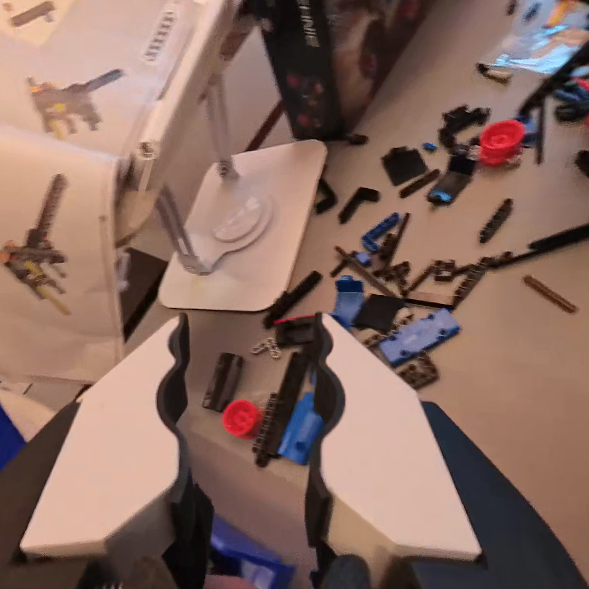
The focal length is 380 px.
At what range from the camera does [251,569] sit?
0.226 metres

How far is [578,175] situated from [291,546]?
0.360 metres

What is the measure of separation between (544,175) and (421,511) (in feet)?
1.194

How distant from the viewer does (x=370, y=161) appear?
44.1cm

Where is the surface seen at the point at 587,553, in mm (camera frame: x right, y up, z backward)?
(162, -146, -212)

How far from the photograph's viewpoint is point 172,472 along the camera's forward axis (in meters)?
0.067

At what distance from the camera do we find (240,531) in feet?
0.897

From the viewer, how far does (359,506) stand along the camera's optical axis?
0.210 feet

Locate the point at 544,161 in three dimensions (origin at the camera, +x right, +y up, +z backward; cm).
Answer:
(20.0, 10.2, -36.4)

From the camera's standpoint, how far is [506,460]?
0.249 m

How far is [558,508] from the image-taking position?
0.745ft

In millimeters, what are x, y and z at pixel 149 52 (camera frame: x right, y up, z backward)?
(-107, 170, -301)

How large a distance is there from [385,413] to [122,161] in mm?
237

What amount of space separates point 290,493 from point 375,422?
0.234m

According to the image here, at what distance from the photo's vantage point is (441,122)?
16.95 inches

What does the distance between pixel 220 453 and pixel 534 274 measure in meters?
0.285

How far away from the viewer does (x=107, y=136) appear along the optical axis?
25.5 centimetres
